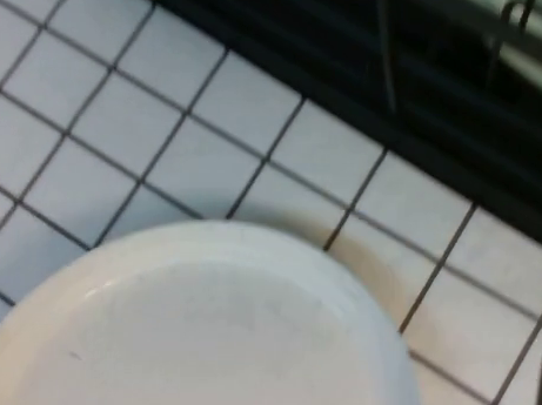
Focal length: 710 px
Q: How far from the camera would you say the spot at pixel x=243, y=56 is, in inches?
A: 15in
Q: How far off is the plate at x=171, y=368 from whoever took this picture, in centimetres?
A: 34cm
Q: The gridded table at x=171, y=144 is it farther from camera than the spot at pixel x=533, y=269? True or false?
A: True
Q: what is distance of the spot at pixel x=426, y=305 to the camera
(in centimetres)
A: 33cm
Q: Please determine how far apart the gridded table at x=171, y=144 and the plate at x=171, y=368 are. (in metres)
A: 0.12m
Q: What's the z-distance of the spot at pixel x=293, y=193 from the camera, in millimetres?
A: 361mm
